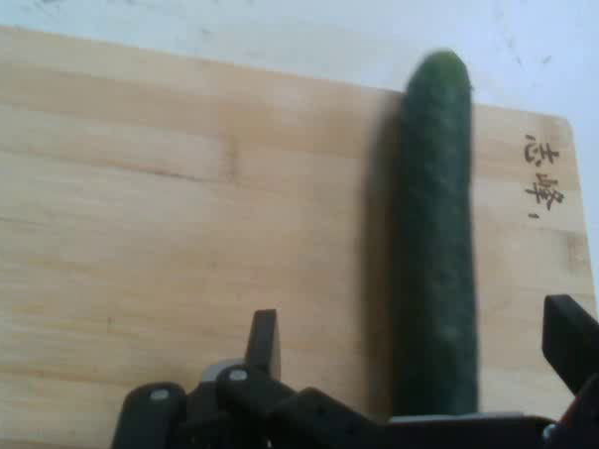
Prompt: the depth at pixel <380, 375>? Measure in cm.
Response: Around 23.2 cm.

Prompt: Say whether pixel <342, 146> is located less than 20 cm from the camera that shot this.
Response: no

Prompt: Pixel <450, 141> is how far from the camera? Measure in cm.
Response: That's 24.5 cm.

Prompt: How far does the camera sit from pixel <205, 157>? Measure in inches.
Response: Roughly 9.9 in.

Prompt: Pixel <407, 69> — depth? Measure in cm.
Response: About 32.9 cm from the camera.

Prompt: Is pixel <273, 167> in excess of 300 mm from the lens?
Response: no

